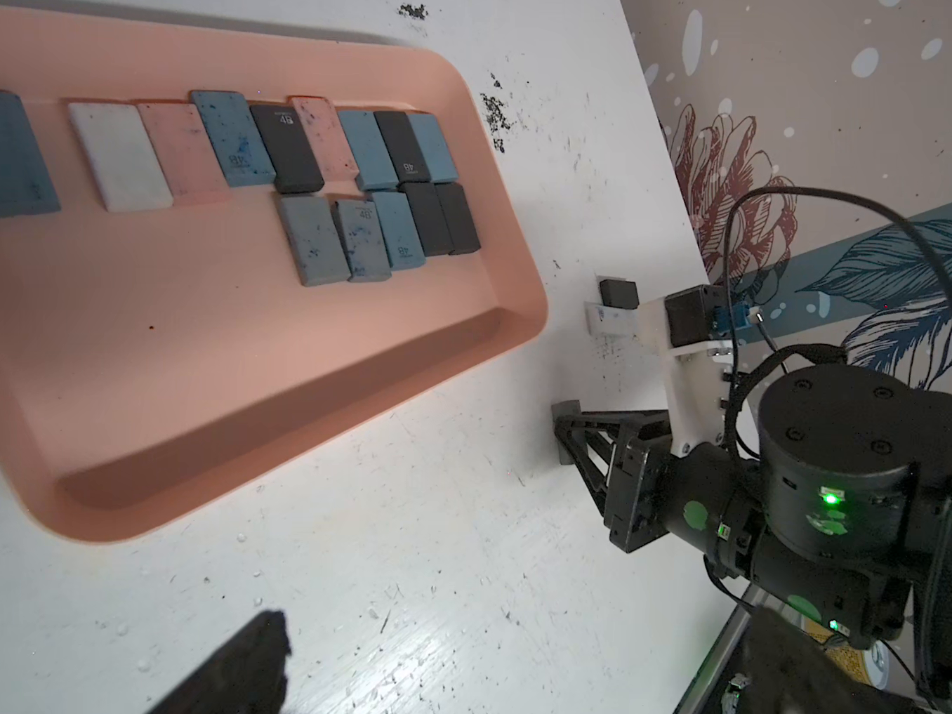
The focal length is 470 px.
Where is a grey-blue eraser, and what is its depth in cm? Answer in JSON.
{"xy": [317, 250], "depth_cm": 25.8}
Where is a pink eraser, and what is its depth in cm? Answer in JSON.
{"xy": [173, 121], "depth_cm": 22.7}
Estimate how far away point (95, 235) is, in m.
0.207
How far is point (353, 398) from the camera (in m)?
0.269
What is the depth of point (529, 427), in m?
0.352
